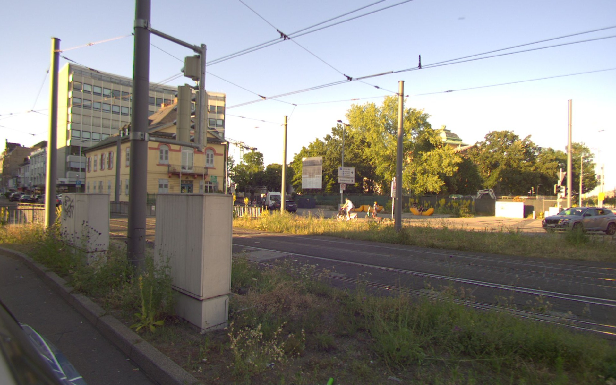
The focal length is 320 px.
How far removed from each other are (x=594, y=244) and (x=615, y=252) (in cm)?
180

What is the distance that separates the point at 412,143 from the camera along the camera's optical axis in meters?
60.7

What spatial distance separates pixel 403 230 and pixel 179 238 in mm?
7991

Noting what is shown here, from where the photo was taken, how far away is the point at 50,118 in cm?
1029

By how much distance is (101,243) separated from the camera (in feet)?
20.1

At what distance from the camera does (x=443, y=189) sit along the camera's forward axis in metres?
67.3

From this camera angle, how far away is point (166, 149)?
43676 mm

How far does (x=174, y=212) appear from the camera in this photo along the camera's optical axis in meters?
3.69

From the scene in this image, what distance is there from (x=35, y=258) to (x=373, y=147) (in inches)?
2251

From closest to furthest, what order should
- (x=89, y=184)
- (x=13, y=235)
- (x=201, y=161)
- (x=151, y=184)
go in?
(x=13, y=235) → (x=151, y=184) → (x=201, y=161) → (x=89, y=184)

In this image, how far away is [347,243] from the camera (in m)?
11.2

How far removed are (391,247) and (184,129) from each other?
7103 millimetres

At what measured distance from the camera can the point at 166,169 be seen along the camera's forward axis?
39824 millimetres

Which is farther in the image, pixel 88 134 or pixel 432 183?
pixel 88 134

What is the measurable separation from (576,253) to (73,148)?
78.9 metres

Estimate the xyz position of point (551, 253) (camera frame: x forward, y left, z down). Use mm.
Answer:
(9434, -7320, 1786)

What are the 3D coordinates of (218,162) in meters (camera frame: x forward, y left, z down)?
(43.21, 11.50, -3.81)

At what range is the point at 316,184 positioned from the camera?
61.9 m

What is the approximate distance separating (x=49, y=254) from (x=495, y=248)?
12.0 meters

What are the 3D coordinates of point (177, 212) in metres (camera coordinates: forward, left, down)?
(3.61, 1.42, 0.23)

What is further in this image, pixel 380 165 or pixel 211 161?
pixel 380 165

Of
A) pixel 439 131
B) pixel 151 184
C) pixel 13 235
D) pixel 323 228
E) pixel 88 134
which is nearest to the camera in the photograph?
pixel 13 235

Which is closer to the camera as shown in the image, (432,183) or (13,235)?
(13,235)
